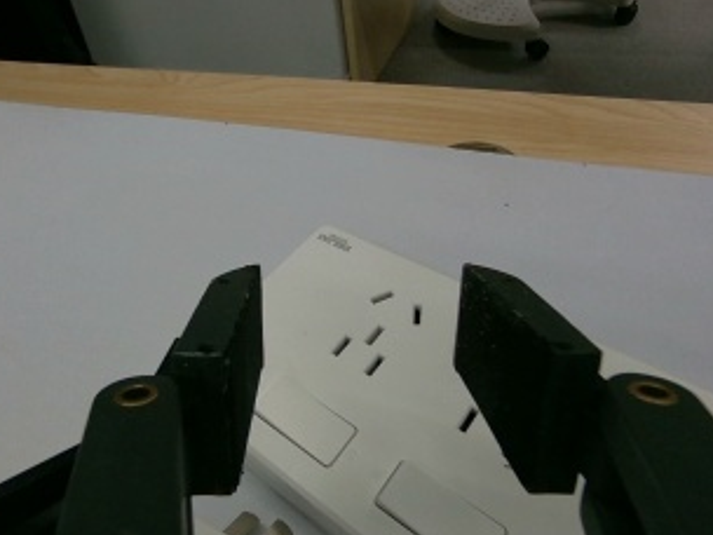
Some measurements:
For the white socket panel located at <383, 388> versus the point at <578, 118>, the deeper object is the point at <578, 118>.
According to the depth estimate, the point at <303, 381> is 6.0 in from the camera.
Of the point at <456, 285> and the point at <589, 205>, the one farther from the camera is the point at <589, 205>.
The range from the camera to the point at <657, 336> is 7.2 in.
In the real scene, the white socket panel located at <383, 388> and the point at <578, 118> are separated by 9.3 in, point to point.
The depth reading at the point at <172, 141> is 11.9 in.
